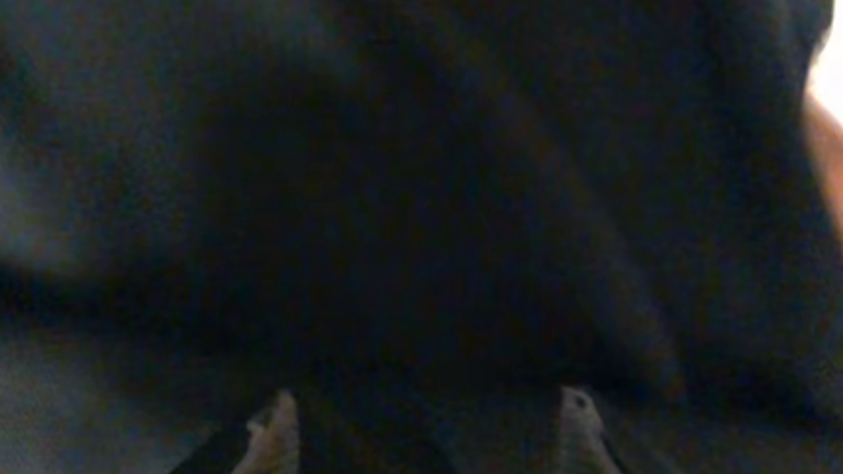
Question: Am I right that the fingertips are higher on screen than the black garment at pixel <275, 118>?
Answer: no

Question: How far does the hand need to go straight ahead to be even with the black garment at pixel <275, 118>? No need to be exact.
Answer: ~5 cm

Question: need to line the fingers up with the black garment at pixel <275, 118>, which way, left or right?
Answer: left

